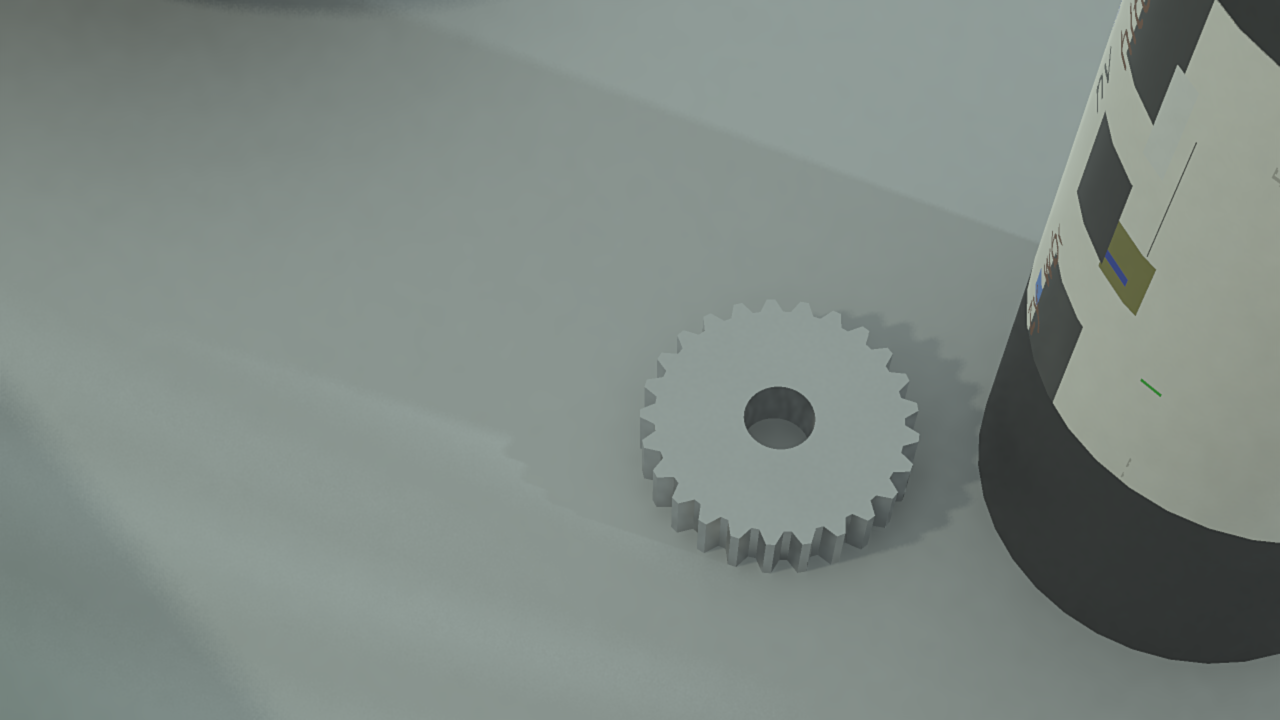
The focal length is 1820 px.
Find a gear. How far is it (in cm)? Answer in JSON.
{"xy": [756, 478], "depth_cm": 25.7}
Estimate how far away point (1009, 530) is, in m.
0.259
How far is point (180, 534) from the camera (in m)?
0.263
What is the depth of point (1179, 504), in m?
0.219
